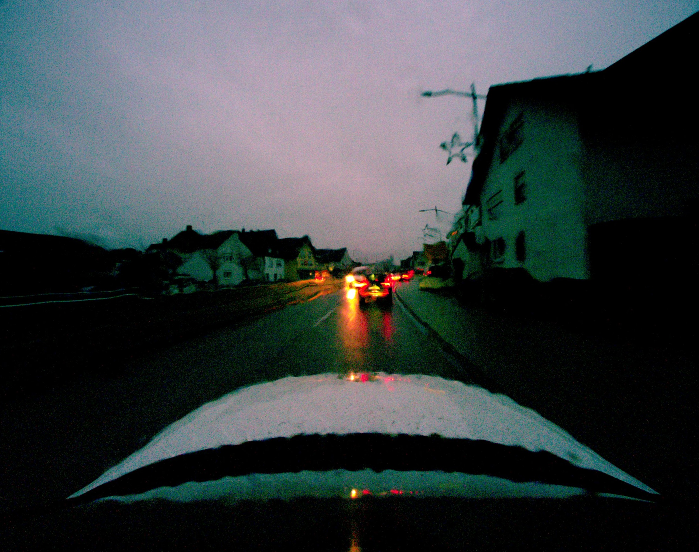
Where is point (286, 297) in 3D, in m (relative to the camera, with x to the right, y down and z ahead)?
(-4.47, 1.53, 17.26)

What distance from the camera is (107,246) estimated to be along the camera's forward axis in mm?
15641

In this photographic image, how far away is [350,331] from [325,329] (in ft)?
2.66

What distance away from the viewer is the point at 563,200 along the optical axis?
973cm

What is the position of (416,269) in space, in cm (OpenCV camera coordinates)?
(542, -40, 2282)

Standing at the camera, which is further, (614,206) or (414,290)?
(414,290)

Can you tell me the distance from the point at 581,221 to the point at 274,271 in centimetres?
5630

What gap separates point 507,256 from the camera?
1490 centimetres

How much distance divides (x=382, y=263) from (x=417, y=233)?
34.8 ft

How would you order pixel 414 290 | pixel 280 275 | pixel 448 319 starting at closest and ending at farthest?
pixel 448 319 → pixel 414 290 → pixel 280 275

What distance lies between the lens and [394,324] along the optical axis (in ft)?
26.3

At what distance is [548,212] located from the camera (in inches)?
423

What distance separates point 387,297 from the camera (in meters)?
13.1

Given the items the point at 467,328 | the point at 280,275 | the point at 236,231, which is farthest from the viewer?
the point at 280,275

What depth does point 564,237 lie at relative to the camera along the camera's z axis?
9857 millimetres

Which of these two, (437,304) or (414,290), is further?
(414,290)

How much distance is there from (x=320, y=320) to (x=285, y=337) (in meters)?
2.38

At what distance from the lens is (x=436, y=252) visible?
2240 centimetres

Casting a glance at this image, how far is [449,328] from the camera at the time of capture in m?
6.93

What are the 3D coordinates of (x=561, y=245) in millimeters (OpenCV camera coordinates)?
(7923, -1100, 9998)

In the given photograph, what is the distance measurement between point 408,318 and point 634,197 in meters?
8.25

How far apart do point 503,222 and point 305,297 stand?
531 inches

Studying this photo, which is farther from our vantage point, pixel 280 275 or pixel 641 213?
pixel 280 275
